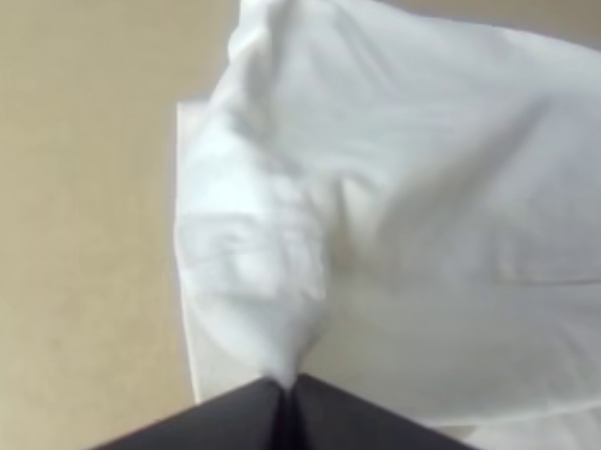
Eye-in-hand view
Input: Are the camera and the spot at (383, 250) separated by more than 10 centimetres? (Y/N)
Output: Y
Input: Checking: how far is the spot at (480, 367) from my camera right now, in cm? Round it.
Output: 18
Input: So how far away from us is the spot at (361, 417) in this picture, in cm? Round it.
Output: 8
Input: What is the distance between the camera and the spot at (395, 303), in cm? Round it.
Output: 19
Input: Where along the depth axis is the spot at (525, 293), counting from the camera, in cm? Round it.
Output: 20
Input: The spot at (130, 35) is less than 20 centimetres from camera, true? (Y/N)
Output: N
